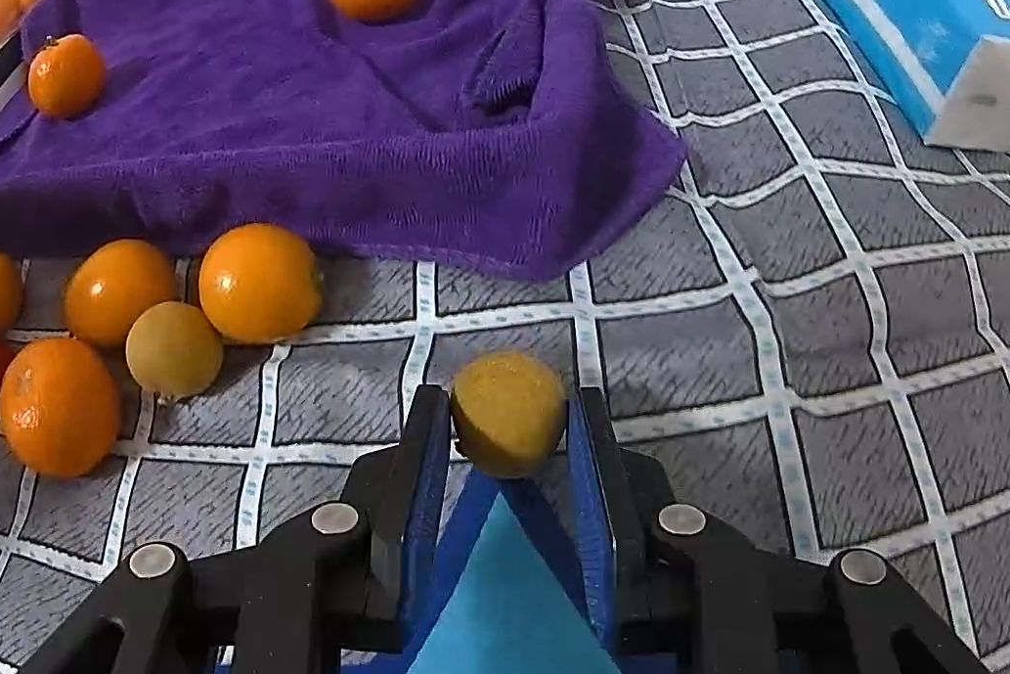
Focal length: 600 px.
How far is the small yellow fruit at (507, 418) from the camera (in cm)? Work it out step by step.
True size ≈ 2.6 cm
Edges: (507, 350), (507, 478)
Apparent size = 478 − 350 = 128 px
Depth = focal length × true size ÷ apparent size = 600 × 2.6 ÷ 128 = 12.2 cm
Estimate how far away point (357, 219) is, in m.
0.163
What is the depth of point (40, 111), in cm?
22.7
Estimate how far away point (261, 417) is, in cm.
14.6
